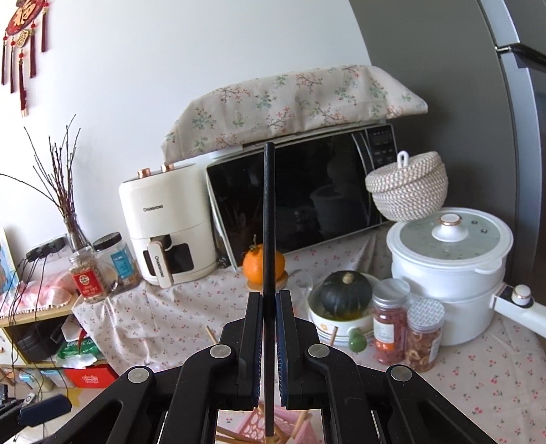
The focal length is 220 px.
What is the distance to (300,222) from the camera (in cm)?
60.7

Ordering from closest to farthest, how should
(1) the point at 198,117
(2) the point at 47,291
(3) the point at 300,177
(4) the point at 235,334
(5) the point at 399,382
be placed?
(5) the point at 399,382, (4) the point at 235,334, (1) the point at 198,117, (3) the point at 300,177, (2) the point at 47,291

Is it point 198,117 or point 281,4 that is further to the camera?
point 281,4

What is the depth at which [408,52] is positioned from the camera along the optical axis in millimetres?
590

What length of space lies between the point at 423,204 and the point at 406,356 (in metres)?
0.267

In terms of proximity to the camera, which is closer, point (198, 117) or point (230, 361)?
point (230, 361)

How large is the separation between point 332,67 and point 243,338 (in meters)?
0.591

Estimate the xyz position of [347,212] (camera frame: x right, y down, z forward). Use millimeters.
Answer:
(182, -23, 622)

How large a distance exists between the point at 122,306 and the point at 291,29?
3.435 feet

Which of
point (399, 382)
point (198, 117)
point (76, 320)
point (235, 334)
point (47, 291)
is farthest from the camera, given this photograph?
point (76, 320)

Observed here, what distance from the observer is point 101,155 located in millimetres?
762

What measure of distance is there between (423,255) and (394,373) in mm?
344

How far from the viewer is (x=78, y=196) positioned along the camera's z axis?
77.9 centimetres

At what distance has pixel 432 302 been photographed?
0.327 m

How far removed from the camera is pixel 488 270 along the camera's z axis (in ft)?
0.862

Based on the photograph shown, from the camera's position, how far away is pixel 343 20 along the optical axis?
76.4cm

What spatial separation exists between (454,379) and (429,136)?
2.139ft

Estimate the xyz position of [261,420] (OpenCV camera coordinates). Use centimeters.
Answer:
(-1.4, 25.2, 26.7)

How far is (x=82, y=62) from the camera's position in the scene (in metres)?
0.651

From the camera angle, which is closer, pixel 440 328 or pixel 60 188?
pixel 440 328

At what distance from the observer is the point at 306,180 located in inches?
22.82

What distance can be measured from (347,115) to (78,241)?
926 mm

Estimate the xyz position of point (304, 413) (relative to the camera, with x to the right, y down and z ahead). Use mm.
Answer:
(36, 213, 236)
